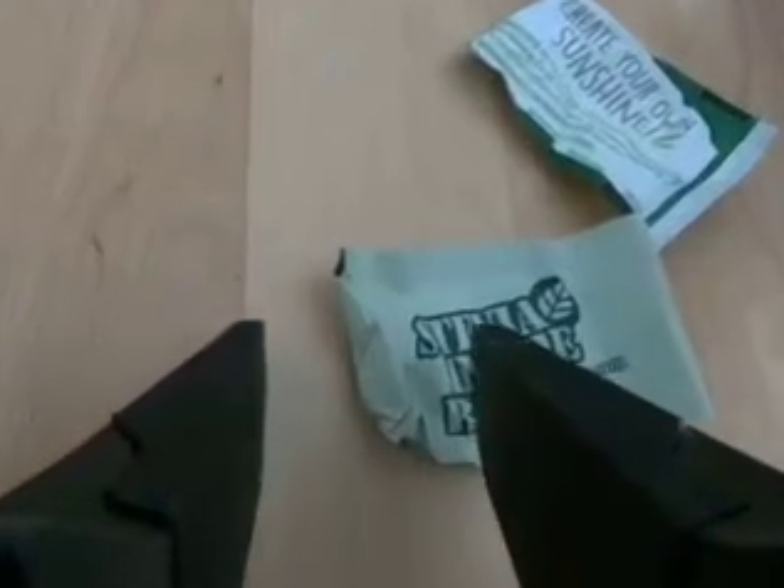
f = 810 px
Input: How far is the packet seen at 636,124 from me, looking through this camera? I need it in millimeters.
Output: 142mm.
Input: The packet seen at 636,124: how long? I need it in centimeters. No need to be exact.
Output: 5cm.
